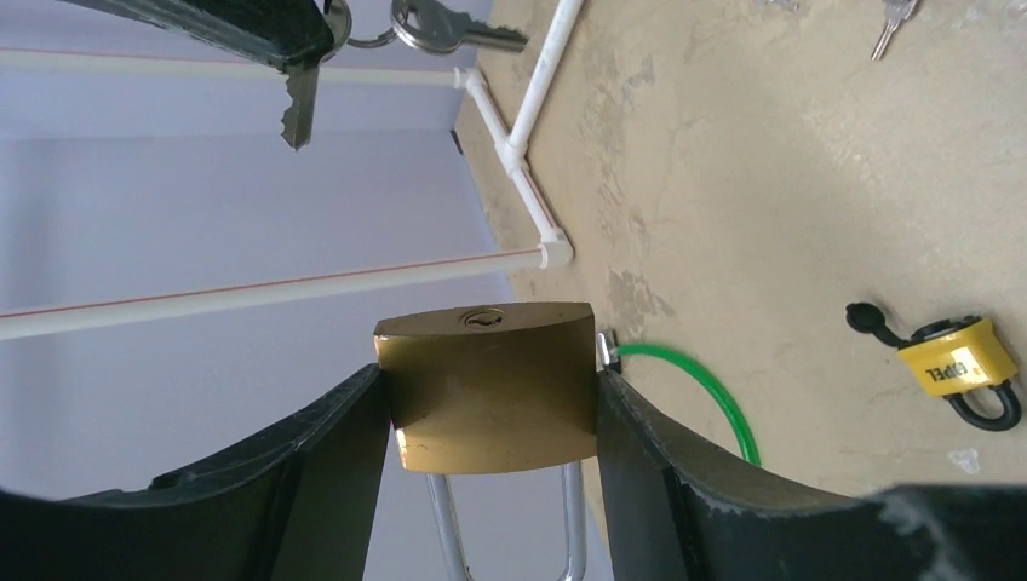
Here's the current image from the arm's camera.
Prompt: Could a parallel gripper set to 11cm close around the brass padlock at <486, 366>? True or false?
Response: true

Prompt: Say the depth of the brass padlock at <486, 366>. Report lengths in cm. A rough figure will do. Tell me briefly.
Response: From where the picture was taken, the brass padlock at <486, 366> is about 13cm away.

